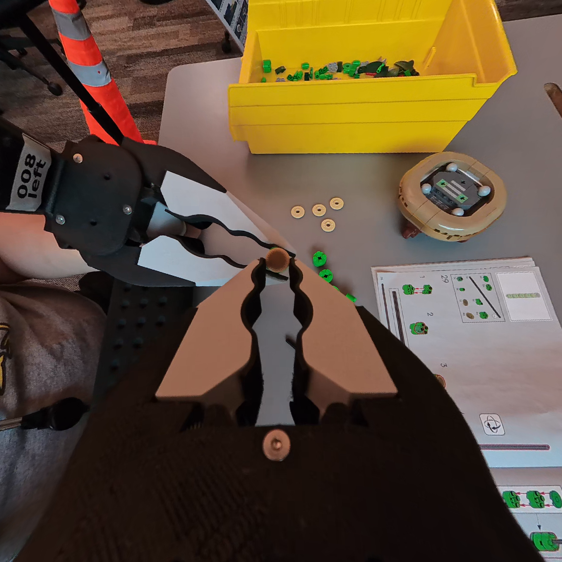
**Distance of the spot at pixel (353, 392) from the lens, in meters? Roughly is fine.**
About 0.06m.

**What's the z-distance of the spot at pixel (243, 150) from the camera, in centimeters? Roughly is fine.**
About 35cm.

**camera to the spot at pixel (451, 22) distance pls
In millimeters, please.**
About 316mm.

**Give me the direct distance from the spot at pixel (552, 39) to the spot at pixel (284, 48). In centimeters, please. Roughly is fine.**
About 42cm.

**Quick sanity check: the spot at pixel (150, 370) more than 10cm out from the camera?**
No.

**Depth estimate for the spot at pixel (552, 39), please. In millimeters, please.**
About 372mm.

